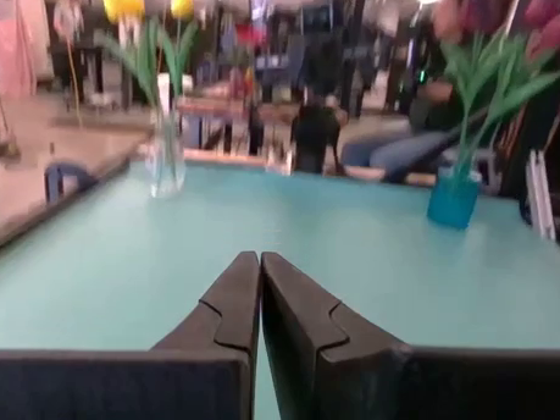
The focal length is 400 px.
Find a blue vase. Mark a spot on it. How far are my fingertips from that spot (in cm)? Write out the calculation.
Where the fingertips would meet: at (262, 272), depth: about 11.0 cm
Blue vase: at (455, 193), depth: about 60.7 cm
Ahead = object depth - fingertip depth = 60.7 - 11.0 = 49.7 cm
Right of the fingertips: about 34.5 cm
Down from the fingertips: about -3.4 cm
Straight-line distance = sqrt(ahead^2 + right^2 + down^2) = sqrt(49.7^2 + 34.5^2 + (-3.4)^2) = 60.6 cm
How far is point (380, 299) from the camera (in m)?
0.429
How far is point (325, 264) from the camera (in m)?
0.496
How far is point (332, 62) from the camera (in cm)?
52.8
